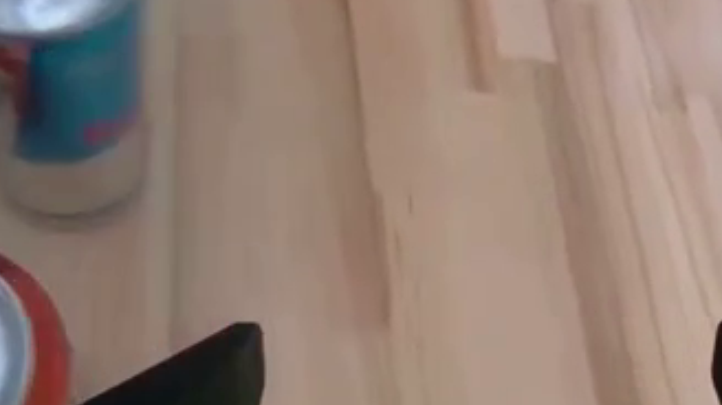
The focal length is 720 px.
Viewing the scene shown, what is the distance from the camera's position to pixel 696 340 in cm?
40.1

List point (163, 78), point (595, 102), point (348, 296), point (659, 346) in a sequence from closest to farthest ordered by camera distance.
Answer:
point (163, 78)
point (348, 296)
point (659, 346)
point (595, 102)

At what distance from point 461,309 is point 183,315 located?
13.7 cm

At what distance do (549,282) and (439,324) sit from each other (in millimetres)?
72

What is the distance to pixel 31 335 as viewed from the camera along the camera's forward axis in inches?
6.26

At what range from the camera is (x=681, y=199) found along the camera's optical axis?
438mm

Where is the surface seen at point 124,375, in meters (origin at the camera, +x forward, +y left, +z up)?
(0.273, 0.087, -0.064)

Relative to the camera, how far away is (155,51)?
1.076 ft

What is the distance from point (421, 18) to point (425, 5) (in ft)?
0.036

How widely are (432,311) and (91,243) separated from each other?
165mm

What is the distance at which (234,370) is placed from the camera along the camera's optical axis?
0.313 ft

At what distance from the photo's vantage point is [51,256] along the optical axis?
0.283 metres

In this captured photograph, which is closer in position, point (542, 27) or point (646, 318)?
point (646, 318)

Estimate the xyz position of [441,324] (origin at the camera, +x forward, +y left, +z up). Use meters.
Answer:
(0.362, -0.042, -0.063)

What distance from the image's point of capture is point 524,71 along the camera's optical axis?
0.441 m

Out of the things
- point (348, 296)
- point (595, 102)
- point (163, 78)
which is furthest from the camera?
point (595, 102)

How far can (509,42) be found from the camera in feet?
1.463

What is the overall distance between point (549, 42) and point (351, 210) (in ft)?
0.608

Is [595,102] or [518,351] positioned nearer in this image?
[518,351]

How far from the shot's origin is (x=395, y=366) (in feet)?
1.139

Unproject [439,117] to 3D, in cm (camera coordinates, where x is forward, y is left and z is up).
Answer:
(41.0, -4.6, 4.8)

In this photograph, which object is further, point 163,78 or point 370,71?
point 370,71

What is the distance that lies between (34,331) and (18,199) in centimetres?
12.4
